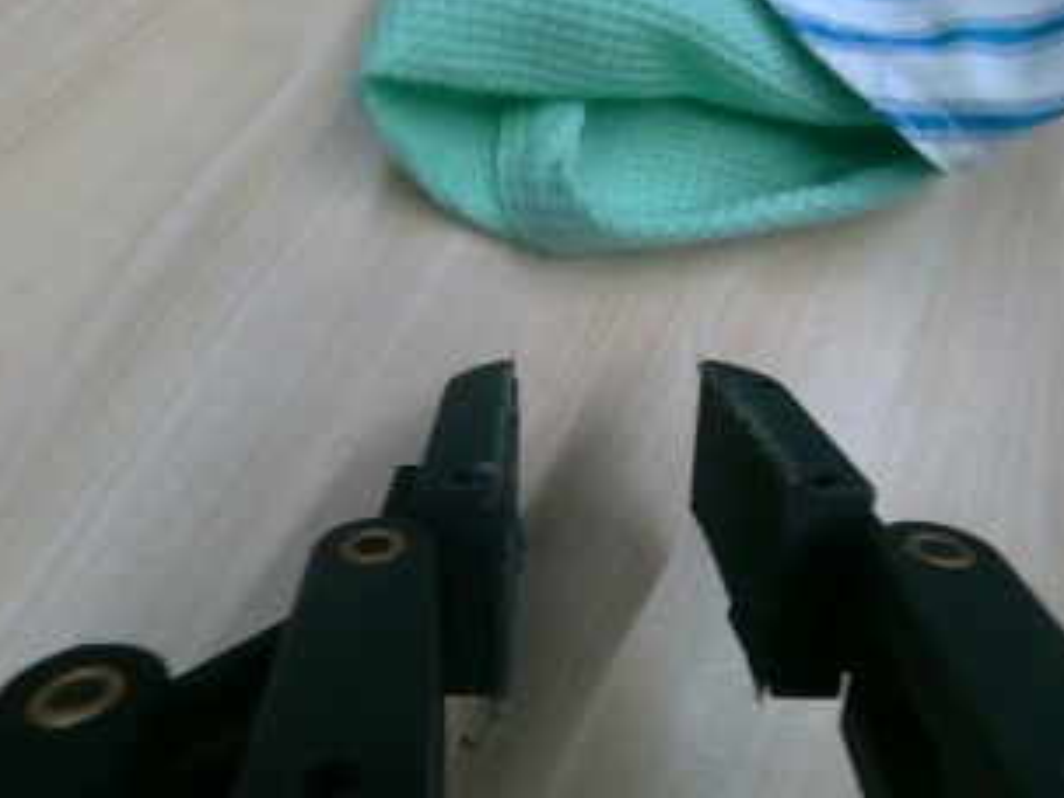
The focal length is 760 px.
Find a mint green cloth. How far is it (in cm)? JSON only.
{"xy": [607, 110], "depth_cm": 13.4}
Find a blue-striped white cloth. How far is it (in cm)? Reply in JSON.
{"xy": [978, 43], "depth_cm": 12.4}
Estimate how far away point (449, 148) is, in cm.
13.0
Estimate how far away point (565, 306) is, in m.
0.130
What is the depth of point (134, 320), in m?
0.120
